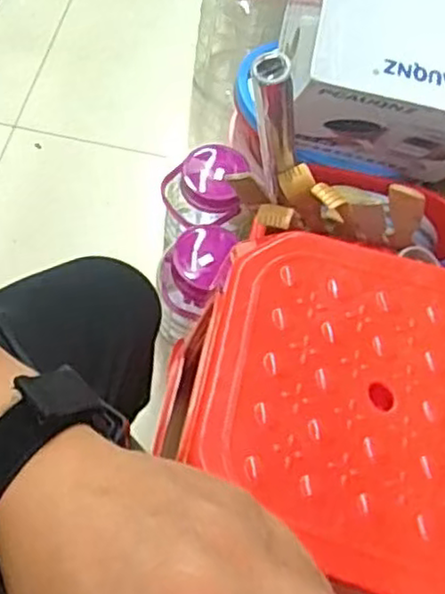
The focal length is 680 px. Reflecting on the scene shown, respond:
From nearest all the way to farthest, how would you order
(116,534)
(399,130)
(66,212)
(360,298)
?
(116,534) < (360,298) < (399,130) < (66,212)

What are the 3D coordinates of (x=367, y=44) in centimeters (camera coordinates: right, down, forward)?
(17.4, -30.6, 80.5)

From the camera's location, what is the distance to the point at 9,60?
1570 mm

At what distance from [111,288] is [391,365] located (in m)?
0.26

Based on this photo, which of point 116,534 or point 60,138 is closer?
point 116,534

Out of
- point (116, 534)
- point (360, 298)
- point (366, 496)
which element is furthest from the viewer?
point (360, 298)

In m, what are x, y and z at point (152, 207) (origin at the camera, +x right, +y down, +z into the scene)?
(-0.139, -0.180, 1.335)

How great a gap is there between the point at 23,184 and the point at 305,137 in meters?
0.64

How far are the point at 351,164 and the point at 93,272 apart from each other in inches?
20.81

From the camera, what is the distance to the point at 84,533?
0.799 ft

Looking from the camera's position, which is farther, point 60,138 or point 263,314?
point 60,138

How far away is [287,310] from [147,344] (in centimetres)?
14.0

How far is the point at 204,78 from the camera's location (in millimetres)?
1458

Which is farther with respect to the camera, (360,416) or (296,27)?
(296,27)

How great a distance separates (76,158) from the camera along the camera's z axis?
1.37 metres

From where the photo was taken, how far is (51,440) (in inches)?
10.65

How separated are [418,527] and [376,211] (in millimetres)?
338

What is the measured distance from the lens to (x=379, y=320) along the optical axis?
25.73 inches

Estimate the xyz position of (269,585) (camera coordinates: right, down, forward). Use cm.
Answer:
(1.2, 8.6, 24.1)

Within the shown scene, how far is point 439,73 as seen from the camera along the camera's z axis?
811 millimetres

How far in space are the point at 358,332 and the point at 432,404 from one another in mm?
79

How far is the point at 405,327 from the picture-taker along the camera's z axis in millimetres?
653

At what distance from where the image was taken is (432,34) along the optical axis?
2.675 feet
